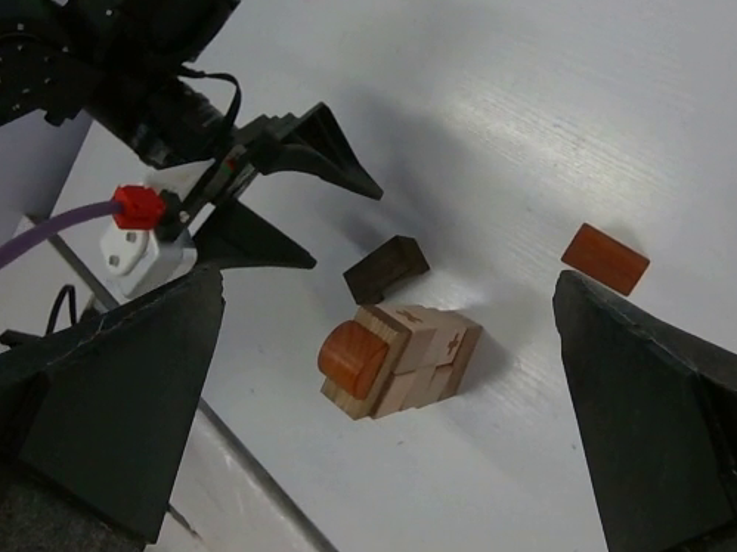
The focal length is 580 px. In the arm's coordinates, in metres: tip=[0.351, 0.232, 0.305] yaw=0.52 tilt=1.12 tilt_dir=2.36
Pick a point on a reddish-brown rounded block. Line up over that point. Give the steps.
Reddish-brown rounded block: pixel (352, 357)
Where the gripper would land: (610, 300)
Offset right in the picture ~ -0.110 m
Offset up in the picture ~ -0.034 m
Picture right, in the arm's axes = (cos(yaw), sin(yaw)) = (cos(0.52), sin(0.52)) = (0.868, 0.497)
Picture up, in the arm's axes = (-sin(yaw), cos(yaw)) = (-0.497, 0.868)
Move = offset right * picture right + offset up * picture up = -0.110 * (0.868, 0.497) + (-0.034) * (-0.497, 0.868) = (-0.079, -0.084) m
New position = tip + move = (0.351, 0.232) + (-0.079, -0.084) = (0.272, 0.148) m
Length of the move = sqrt((-0.079)**2 + (-0.084)**2) = 0.115 m
Already lined up (within 0.02 m)? 0.115 >= 0.02, so no
